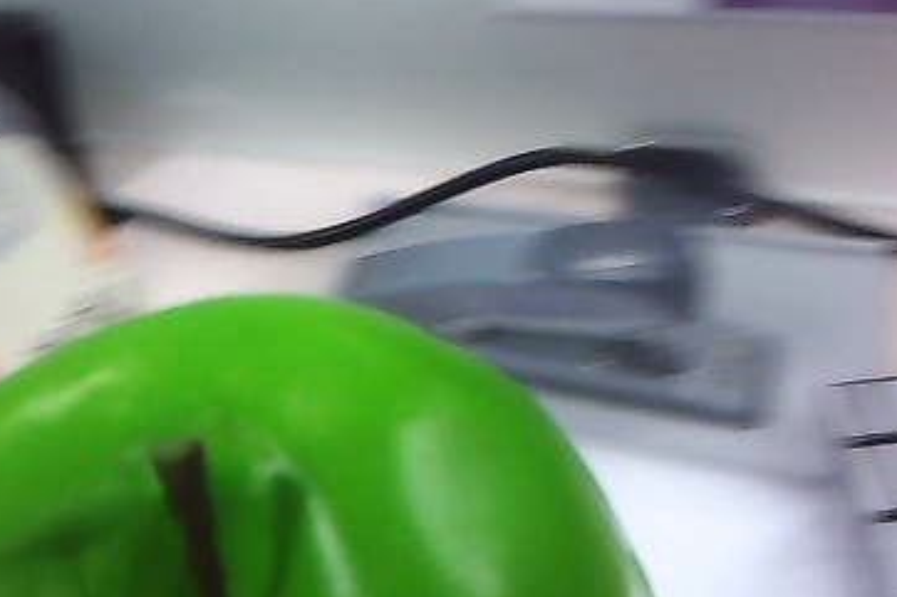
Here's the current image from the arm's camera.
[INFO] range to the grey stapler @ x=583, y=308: 0.320 m
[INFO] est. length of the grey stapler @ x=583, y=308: 0.124 m
